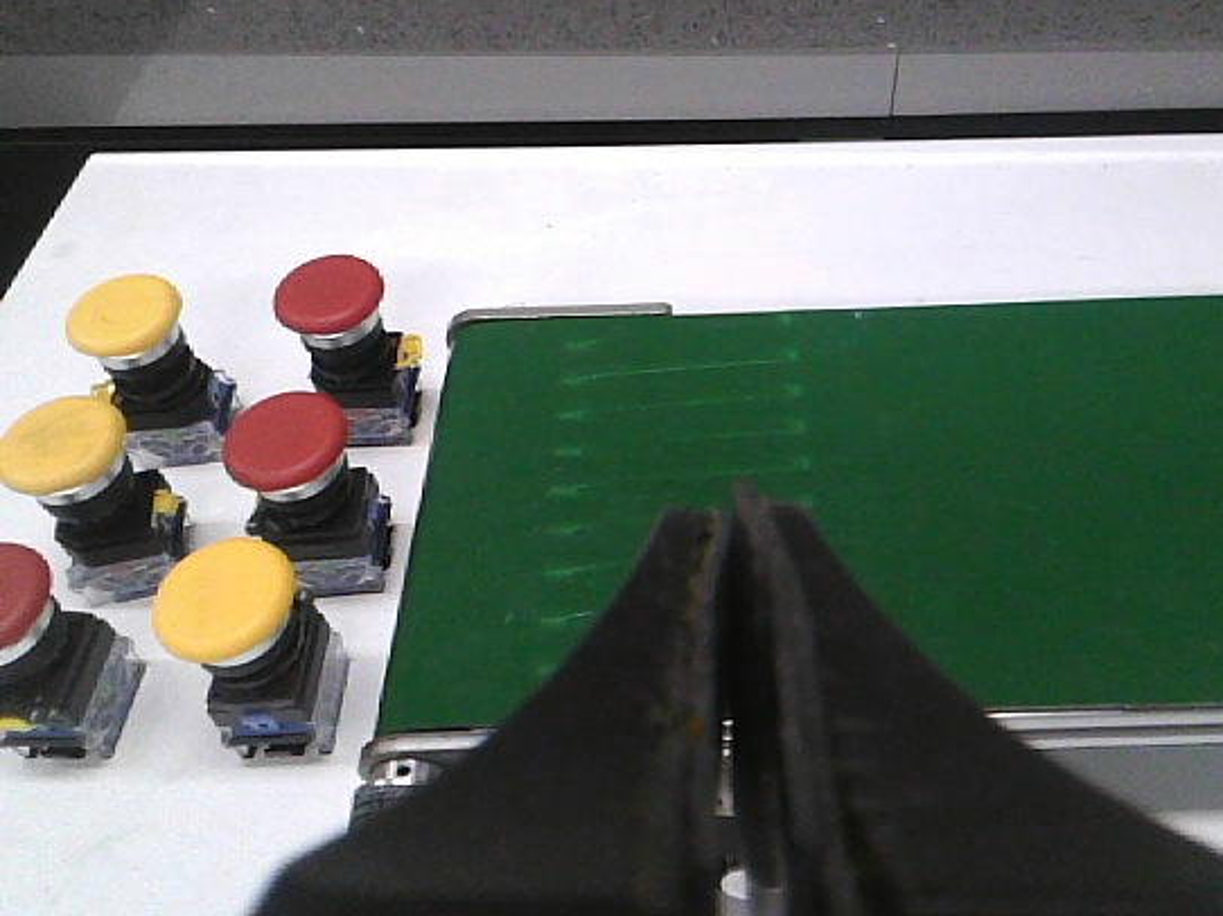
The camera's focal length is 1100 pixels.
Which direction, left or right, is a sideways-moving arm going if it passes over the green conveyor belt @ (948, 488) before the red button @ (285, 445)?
left
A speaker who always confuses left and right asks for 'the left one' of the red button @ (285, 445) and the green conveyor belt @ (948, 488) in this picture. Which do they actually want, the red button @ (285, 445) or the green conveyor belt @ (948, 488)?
the green conveyor belt
